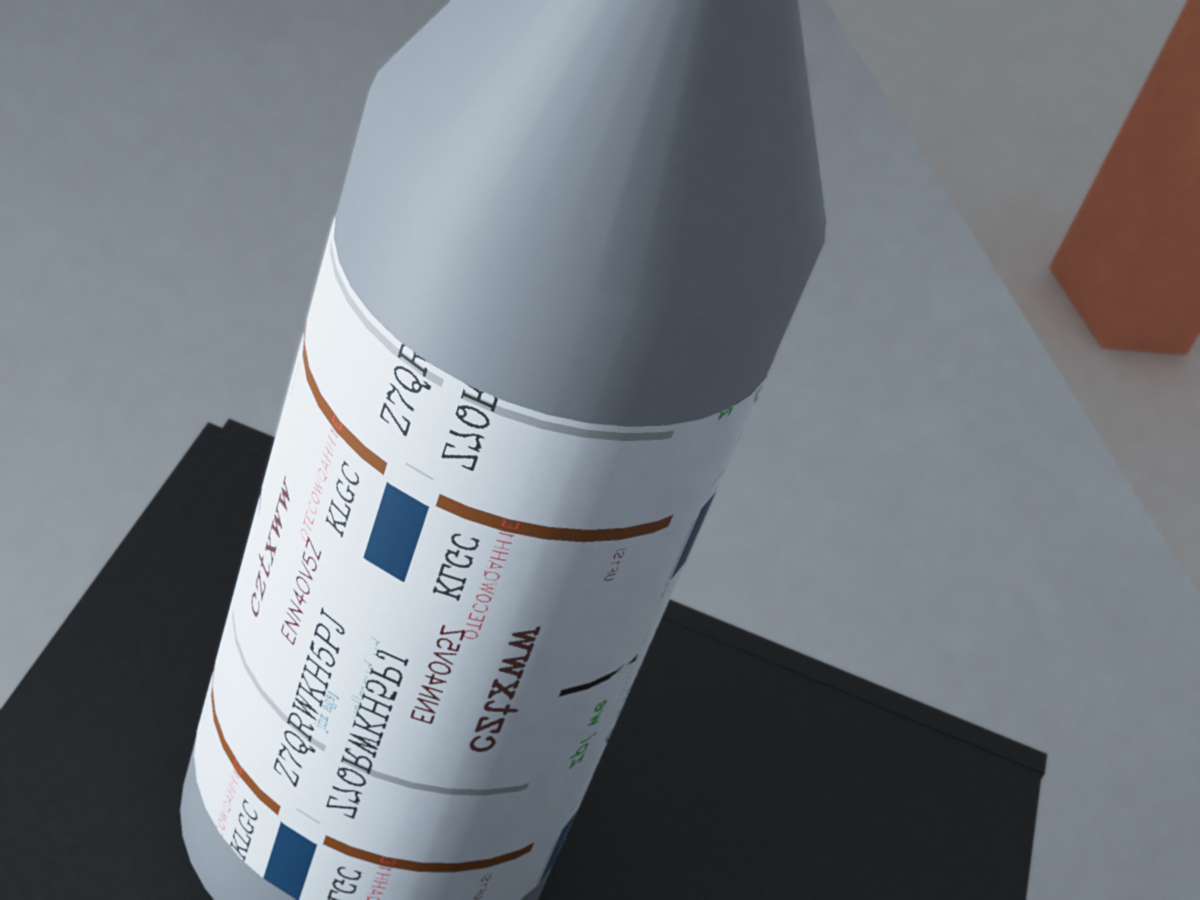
For this image, determine the depth of the spot at (x=155, y=664). (Unit: centimetres) A rough figure will do. ~42 cm
Which would the camera see as farther away: the spot at (x=641, y=363) or the spot at (x=116, y=557)? the spot at (x=116, y=557)
Tell me how far into the scene the spot at (x=423, y=146) sits, measured from the camera. (Unit: centimetres) A rough figure will do. ~29 cm
the depth at the spot at (x=426, y=41)? (Unit: centimetres) A rough figure will do. ~30 cm
Length of the straight line joining the spot at (x=155, y=664) and the spot at (x=423, y=146)? (Unit: centimetres) A rough figure will do. ~16 cm
Is distance camera to the spot at (x=529, y=235) smaller than 60 cm? yes
